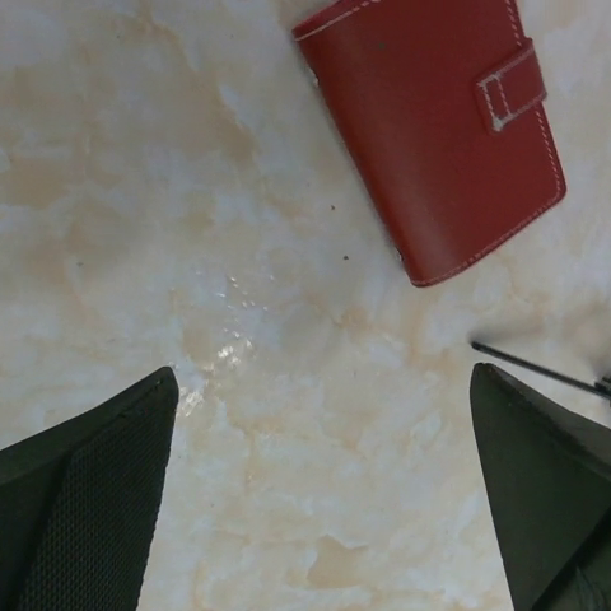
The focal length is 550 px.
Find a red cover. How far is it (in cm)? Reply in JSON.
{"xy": [424, 66], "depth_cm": 18.1}
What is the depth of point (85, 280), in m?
0.178
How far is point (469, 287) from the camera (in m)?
0.248
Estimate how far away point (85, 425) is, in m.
0.101
